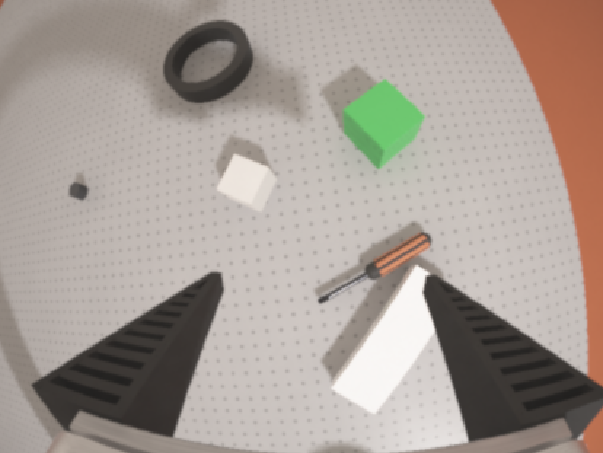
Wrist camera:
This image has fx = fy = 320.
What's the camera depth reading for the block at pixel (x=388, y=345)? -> 24 cm
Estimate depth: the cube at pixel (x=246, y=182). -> 26 cm
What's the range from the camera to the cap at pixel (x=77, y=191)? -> 31 cm
